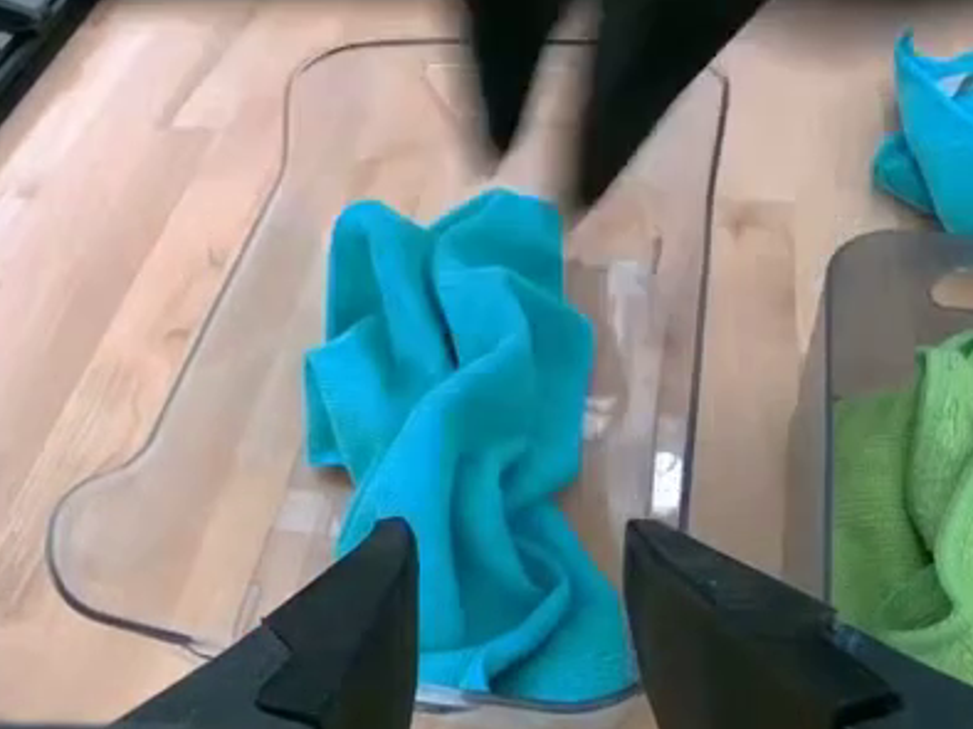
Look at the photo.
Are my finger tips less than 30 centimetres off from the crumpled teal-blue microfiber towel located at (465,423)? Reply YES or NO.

YES

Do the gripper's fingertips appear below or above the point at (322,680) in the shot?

above

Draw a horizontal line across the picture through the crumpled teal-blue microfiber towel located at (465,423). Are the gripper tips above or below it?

below

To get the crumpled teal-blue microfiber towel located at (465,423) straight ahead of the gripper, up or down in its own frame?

down

